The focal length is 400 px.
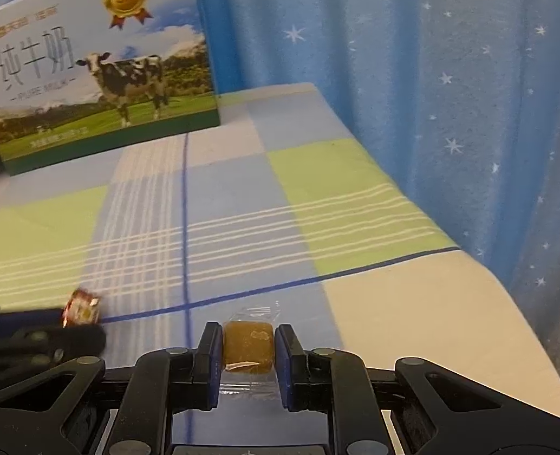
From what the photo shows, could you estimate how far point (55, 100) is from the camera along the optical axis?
1.253ft

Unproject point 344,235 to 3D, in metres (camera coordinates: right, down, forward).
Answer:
(0.041, 0.005, 0.256)

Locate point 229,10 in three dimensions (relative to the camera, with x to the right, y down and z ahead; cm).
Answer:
(-6.9, -31.8, 53.1)

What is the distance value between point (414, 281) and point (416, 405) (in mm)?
152

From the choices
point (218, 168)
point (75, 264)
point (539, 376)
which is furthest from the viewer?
point (218, 168)

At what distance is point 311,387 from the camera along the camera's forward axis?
9.3 cm

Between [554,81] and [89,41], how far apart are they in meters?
0.71

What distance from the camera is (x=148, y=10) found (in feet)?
1.16

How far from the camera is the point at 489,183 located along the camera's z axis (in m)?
0.62

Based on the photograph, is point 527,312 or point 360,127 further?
point 527,312

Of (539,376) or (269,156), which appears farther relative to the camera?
(269,156)

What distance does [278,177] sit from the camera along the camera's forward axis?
32.5 centimetres

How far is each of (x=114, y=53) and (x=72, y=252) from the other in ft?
0.74

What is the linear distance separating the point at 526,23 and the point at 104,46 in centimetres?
59.6

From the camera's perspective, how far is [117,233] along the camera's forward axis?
28.4cm

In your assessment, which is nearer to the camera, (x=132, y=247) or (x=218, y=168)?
(x=132, y=247)

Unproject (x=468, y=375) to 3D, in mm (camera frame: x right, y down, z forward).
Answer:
(88, 67, 164)

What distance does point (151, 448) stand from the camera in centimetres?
5.5

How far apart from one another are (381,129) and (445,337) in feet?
1.60

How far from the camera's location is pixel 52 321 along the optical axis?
0.18 m

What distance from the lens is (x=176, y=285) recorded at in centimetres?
23.4

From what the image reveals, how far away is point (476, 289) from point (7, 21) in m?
0.49

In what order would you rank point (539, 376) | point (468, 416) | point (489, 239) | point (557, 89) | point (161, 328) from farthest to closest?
point (489, 239) > point (557, 89) > point (161, 328) > point (539, 376) > point (468, 416)
